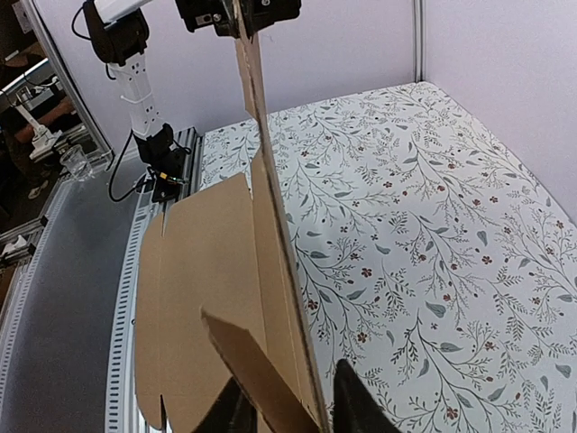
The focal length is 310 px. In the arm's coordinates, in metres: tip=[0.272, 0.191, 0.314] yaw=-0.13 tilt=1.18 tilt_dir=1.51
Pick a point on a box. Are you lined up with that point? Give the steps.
Box: at (219, 301)
Spot straight below the gripper: (337, 423)
Gap right in the picture: about -0.166 m
Gap up in the picture: about 0.186 m
Picture right, in the arm's axes = (cos(yaw), sin(yaw)) = (cos(-0.13), sin(-0.13)) = (0.992, -0.130)
Picture up, in the arm's axes = (-sin(yaw), cos(yaw)) = (0.130, 0.992)
Move = gap right * picture right + gap up * picture up = -0.166 * (0.992, -0.130) + 0.186 * (0.130, 0.992) = (-0.140, 0.206) m
New position = tip + move = (0.272, 0.191) + (-0.140, 0.206) = (0.132, 0.397) m
Distance to move = sqrt((-0.140)^2 + 0.206^2) = 0.249 m
Lined up (within 0.02 m)? 0.249 >= 0.02, so no
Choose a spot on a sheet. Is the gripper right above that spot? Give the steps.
Sheet: at (435, 253)
Spot straight below the gripper: (337, 423)
Gap right in the picture: about 0.179 m
Gap up in the picture: about 0.233 m
Picture right, in the arm's axes = (cos(yaw), sin(yaw)) = (cos(-0.13), sin(-0.13)) = (0.992, -0.130)
Picture up, in the arm's axes = (-sin(yaw), cos(yaw)) = (0.130, 0.992)
Move = gap right * picture right + gap up * picture up = 0.179 * (0.992, -0.130) + 0.233 * (0.130, 0.992) = (0.208, 0.208) m
New position = tip + move = (0.272, 0.191) + (0.208, 0.208) = (0.480, 0.399) m
Distance to move = sqrt(0.208^2 + 0.208^2) = 0.294 m
Lined up (within 0.02 m)? 0.294 >= 0.02, so no
